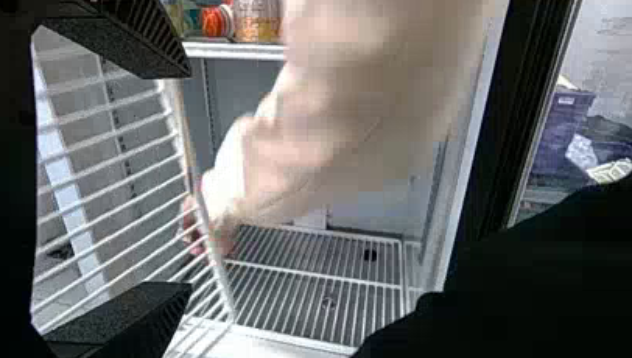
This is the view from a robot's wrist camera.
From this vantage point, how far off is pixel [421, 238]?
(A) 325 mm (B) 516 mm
(B)

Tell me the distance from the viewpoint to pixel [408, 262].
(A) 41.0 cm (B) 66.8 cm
(B)

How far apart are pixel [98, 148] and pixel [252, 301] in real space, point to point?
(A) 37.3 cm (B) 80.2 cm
(A)

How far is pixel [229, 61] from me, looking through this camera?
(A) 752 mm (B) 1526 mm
(A)

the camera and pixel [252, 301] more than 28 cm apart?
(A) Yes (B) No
(A)

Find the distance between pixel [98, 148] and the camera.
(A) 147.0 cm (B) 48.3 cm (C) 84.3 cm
(B)

